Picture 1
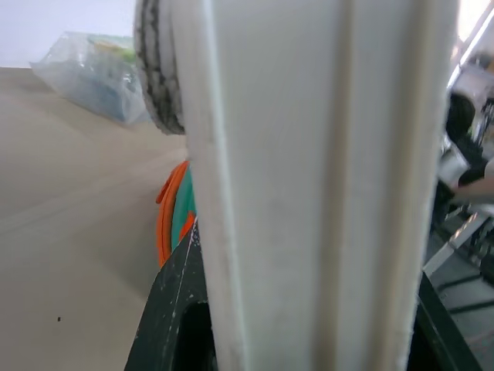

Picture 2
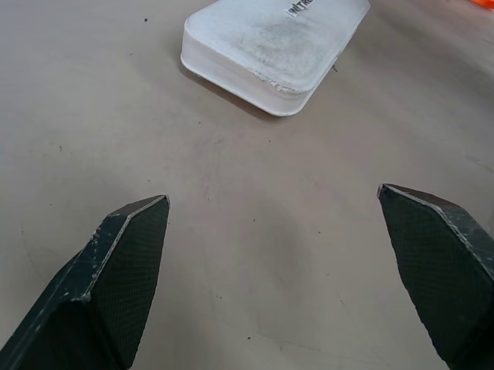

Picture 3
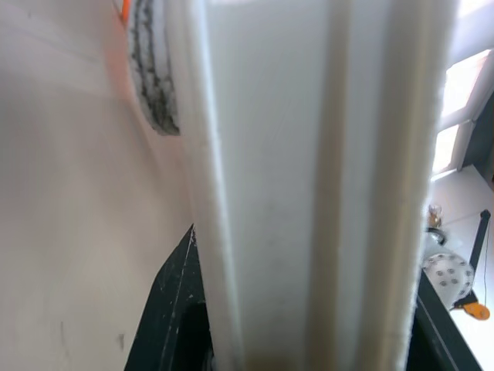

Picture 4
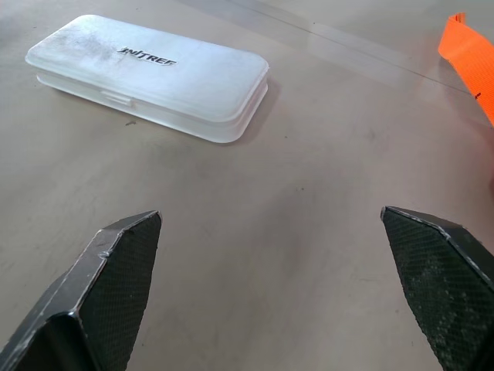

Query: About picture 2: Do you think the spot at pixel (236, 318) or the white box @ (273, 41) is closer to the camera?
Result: the spot at pixel (236, 318)
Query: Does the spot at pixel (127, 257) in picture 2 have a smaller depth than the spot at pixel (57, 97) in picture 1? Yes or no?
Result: yes
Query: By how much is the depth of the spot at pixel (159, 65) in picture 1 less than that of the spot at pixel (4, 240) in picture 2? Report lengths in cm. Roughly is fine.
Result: 5 centimetres
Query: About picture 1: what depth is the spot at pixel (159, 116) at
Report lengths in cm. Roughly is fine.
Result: roughly 6 centimetres
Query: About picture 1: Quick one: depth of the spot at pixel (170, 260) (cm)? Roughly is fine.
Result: roughly 7 centimetres
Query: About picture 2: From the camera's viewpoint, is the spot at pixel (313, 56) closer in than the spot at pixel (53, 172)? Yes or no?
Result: no
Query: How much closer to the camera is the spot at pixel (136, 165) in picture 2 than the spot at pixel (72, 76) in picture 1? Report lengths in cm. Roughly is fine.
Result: 38 centimetres
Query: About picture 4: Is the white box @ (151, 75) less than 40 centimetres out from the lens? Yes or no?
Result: yes
